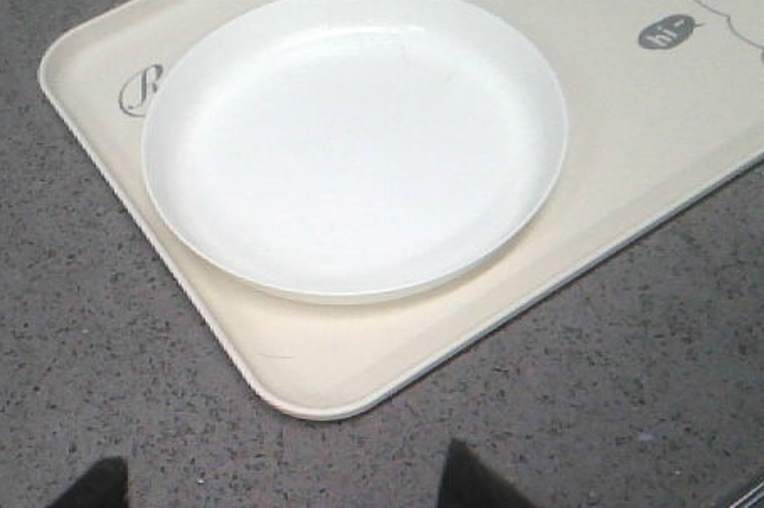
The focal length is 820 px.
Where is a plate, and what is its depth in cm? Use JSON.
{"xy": [354, 140], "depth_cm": 37.6}
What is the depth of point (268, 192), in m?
0.37
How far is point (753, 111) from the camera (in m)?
0.36
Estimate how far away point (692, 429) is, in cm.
28.9
